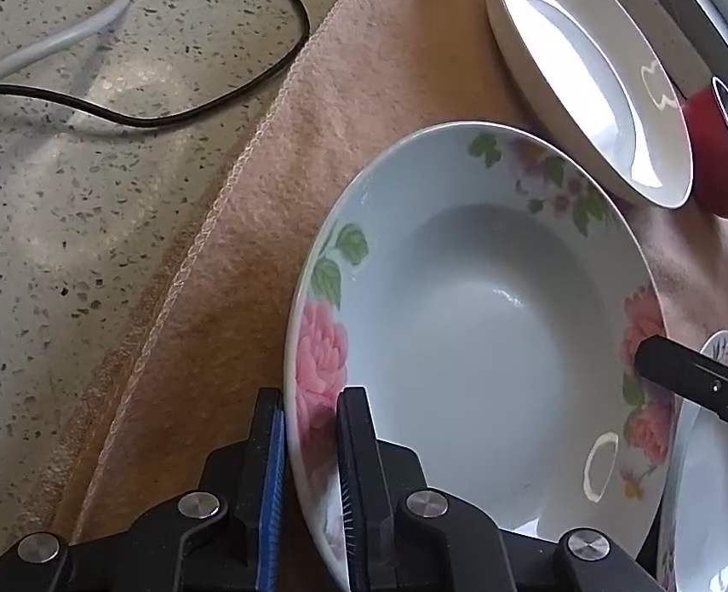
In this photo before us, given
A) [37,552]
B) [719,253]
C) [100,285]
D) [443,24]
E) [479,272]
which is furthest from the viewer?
[719,253]

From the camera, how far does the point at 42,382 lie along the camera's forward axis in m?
0.133

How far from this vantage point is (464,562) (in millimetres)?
68

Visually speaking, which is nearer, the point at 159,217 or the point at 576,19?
the point at 159,217

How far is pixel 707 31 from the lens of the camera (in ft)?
1.398

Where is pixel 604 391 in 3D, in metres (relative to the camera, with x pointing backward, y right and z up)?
(-0.199, 0.101, -0.040)

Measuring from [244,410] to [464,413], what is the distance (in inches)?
2.91

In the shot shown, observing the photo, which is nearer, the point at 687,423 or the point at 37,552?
the point at 37,552

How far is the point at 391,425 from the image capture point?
0.504 feet

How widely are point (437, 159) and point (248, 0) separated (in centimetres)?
12.7

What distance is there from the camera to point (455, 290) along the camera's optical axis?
0.579 ft

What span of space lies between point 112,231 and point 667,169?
11.62 inches

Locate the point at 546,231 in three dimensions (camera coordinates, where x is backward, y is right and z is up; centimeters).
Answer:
(-19.0, 7.0, 2.4)

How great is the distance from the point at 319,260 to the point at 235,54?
0.122 m

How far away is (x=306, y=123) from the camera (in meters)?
0.163

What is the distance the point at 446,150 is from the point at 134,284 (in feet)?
0.352

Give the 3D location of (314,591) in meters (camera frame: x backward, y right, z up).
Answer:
(-0.135, -0.012, -0.087)

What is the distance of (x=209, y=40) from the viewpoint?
0.189 metres

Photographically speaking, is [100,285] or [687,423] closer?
[100,285]

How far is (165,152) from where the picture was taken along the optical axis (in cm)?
17.0

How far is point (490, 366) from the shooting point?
18.0 cm

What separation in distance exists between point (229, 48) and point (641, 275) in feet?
0.644

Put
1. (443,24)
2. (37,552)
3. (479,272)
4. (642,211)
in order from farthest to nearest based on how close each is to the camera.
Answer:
1. (642,211)
2. (443,24)
3. (479,272)
4. (37,552)
